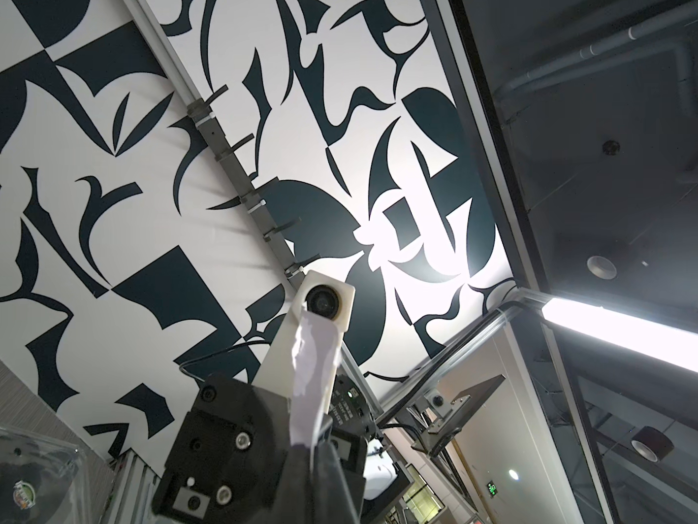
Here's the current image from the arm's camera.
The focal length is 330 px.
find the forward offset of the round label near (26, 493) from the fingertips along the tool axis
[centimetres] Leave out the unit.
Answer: 13
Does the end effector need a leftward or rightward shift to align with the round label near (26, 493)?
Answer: left
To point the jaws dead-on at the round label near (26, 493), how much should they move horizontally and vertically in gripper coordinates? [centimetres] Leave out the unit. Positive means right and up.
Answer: -27, -23
